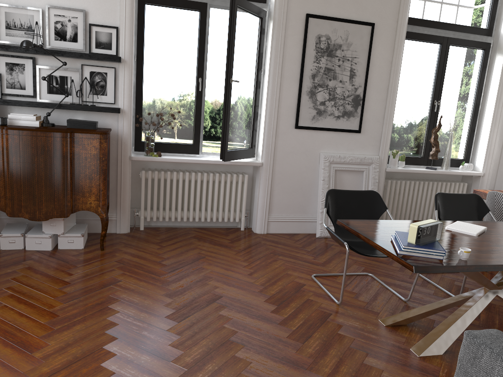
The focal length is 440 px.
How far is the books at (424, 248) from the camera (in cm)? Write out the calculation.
Edges: (397, 241), (443, 247)
Actual size ≈ 29.4 cm
Size in pixels = √((443 − 397)² + (247 − 241)²) = 46 px
Depth = focal length × actual size / size in pixels = 440 × 29.4 / 46 = 281.2 cm
